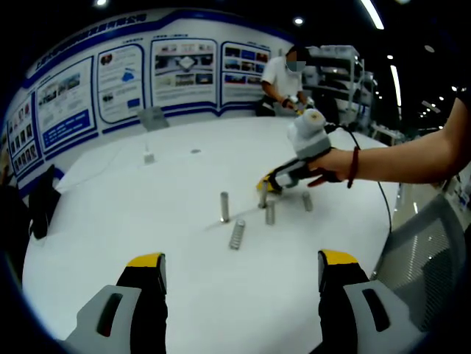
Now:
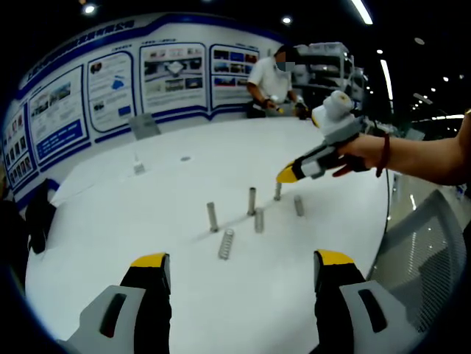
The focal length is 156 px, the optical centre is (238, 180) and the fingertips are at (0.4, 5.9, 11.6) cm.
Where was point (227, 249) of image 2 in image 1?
[238, 239]
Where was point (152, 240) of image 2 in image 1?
[161, 230]
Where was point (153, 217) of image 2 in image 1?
[162, 206]
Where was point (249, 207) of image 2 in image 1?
[260, 200]
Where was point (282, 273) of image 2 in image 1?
[289, 268]
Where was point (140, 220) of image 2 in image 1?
[148, 210]
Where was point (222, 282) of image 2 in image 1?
[232, 272]
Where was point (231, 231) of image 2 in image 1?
[242, 222]
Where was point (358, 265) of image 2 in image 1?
[362, 265]
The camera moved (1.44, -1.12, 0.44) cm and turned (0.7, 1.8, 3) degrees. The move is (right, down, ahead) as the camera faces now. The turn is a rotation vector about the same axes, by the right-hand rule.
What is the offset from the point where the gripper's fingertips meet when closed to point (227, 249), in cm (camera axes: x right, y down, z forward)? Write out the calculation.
In image 1: (238, 239)
Lens distortion: small
Corrected for the turn = (238, 239) rotated by (-0.7, -1.8, -3) degrees = (236, 241)
Parallax in x = 236 - 227 = 9 px, too small to triangulate
Depth ~ 22.7 cm
Right of the camera ~ -1.7 cm
Down from the camera ~ 10.6 cm
From the fingertips = (right, down, depth) - fingertips = (-1.7, 10.6, 22.7) - (0.4, 5.9, 11.6) = (-2.1, 4.7, 11.1) cm
Would closing now pinch that exact spot? no
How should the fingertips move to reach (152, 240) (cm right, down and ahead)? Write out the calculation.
In image 1: (161, 230)
Lens distortion: too large to triangulate
Depth ~ 23.6 cm
Right of the camera ~ -15.5 cm
Down from the camera ~ 10.6 cm
From the fingertips = (right, down, depth) - fingertips = (-15.5, 10.6, 23.6) - (0.4, 5.9, 11.6) = (-15.9, 4.7, 12.0) cm
Would closing now pinch that exact spot? no
